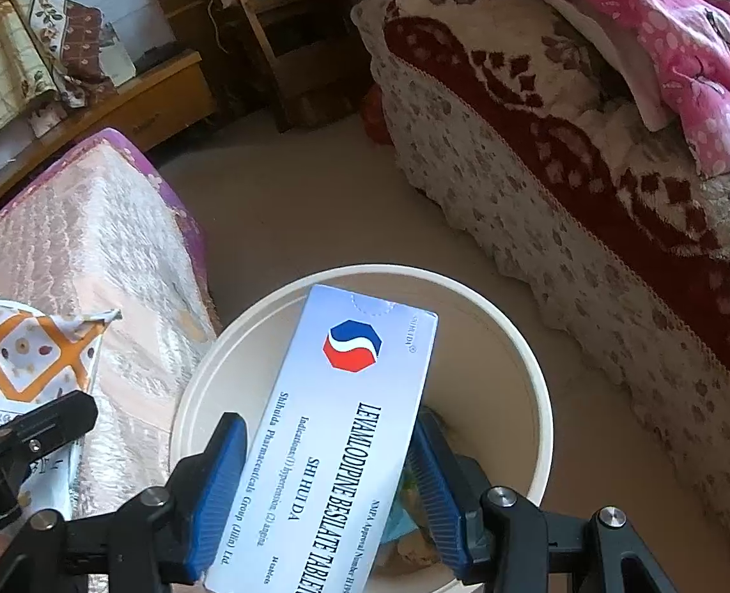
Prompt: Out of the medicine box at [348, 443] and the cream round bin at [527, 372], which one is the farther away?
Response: cream round bin

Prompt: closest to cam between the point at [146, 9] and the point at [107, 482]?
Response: point at [107, 482]

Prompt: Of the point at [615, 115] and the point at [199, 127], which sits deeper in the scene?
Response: point at [199, 127]

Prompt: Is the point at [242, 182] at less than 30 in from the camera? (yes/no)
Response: no

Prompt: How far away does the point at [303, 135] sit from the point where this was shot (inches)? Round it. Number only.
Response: 51

